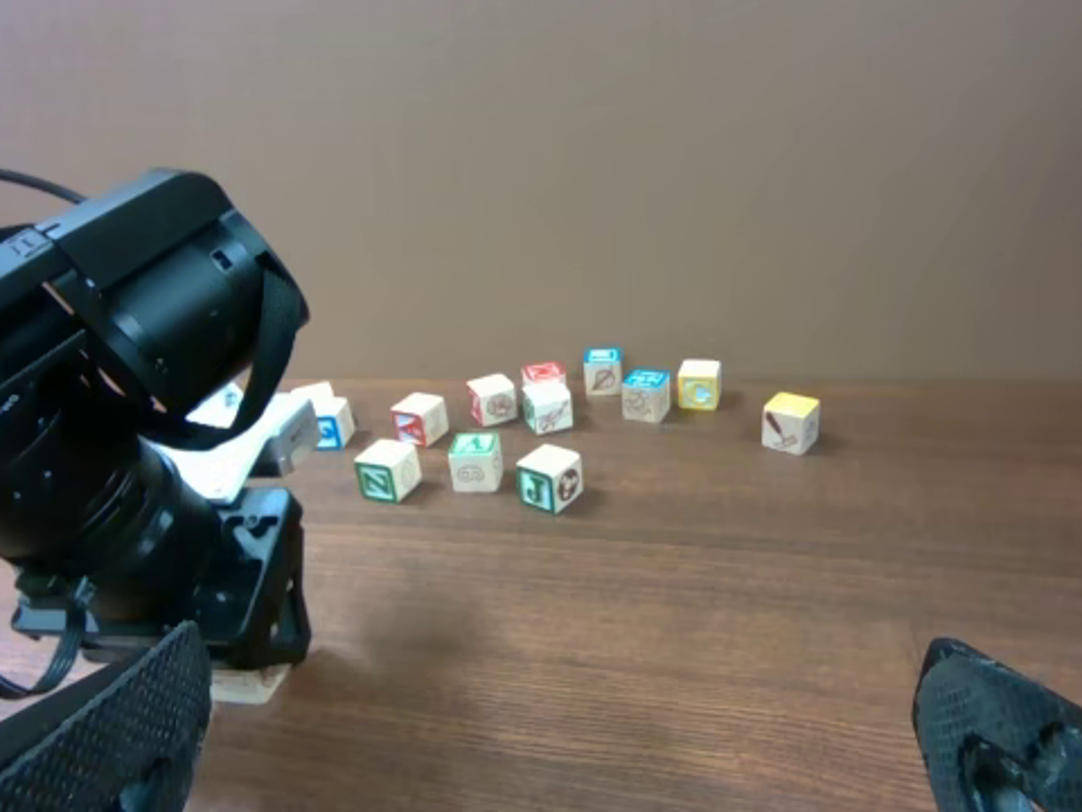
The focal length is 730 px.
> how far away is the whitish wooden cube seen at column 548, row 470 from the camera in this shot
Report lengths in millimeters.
Approx. 457 mm.
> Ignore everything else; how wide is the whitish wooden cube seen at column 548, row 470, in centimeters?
Approx. 4.2 cm.
